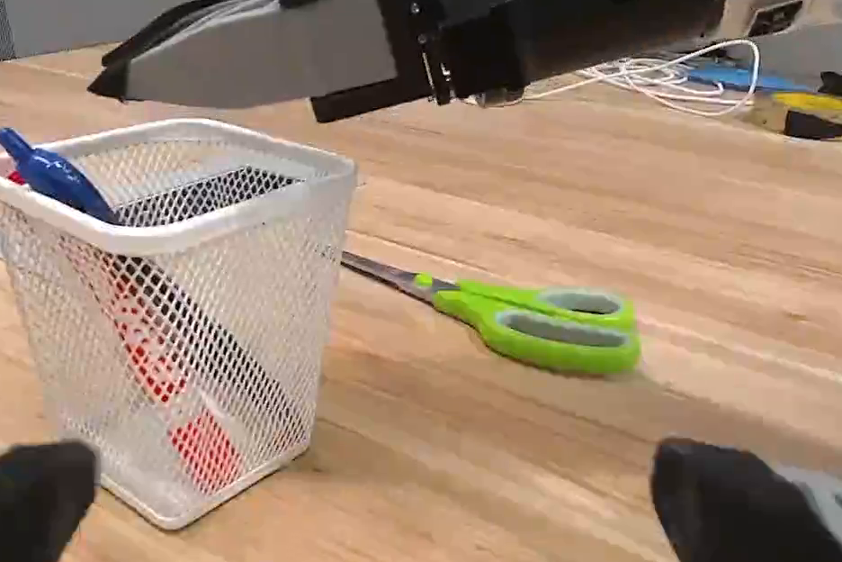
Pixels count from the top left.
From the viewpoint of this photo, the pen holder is 25 centimeters away.
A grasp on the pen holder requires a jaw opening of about 11 centimeters.
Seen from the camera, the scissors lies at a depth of 40 centimeters.
